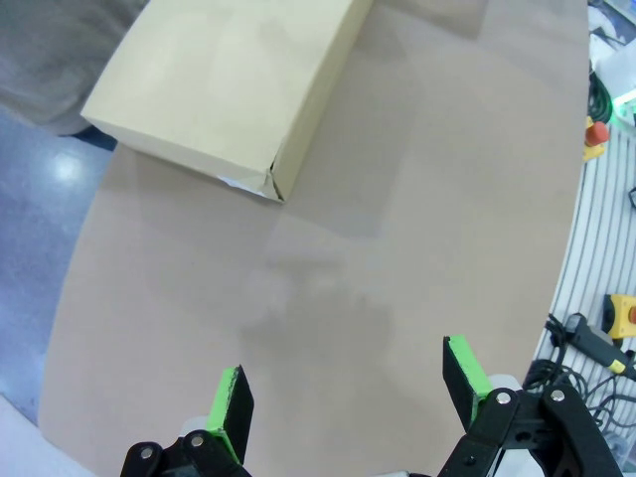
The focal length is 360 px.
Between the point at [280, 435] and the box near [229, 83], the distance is 37.8 centimeters.
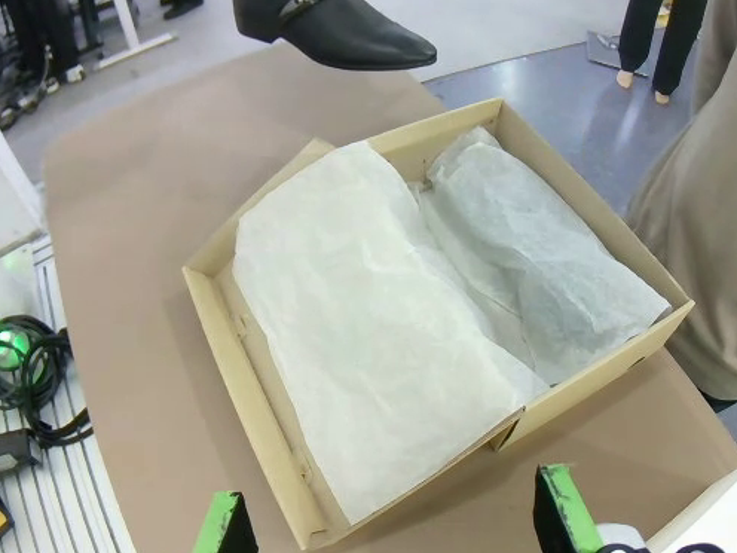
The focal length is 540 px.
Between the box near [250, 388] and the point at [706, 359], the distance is 57.7 centimeters.
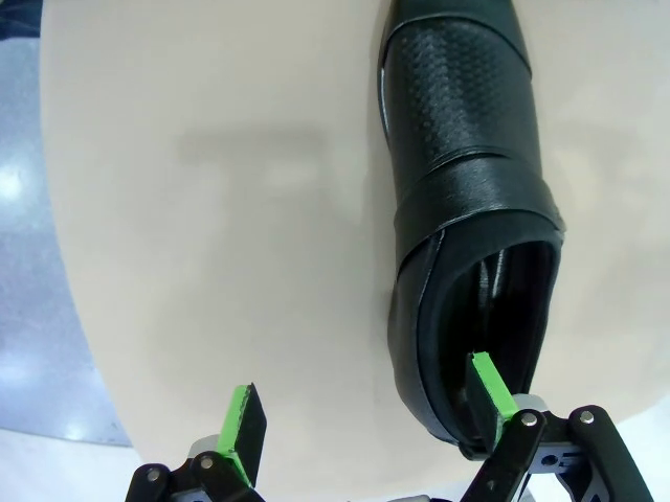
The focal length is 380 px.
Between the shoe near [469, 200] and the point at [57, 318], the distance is 154.6 centimeters.
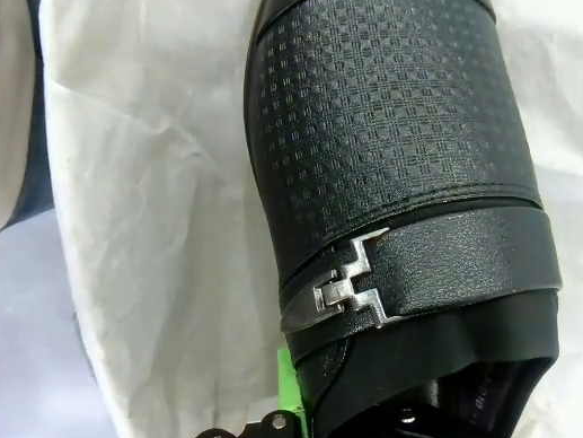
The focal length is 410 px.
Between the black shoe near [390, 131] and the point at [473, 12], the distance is 5.4 centimeters.
